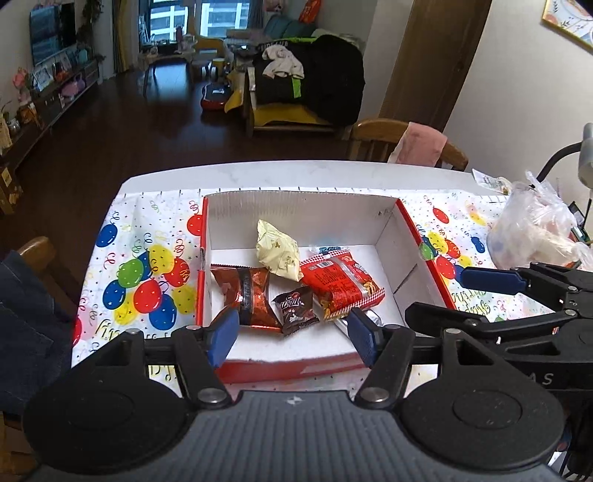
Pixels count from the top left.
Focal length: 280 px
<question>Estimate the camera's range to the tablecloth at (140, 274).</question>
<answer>The tablecloth at (140, 274) sits about 36.3 cm away.</answer>
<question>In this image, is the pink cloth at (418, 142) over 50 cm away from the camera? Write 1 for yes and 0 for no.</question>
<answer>1</answer>
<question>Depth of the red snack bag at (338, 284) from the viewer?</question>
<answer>34.3 cm, roughly.</answer>
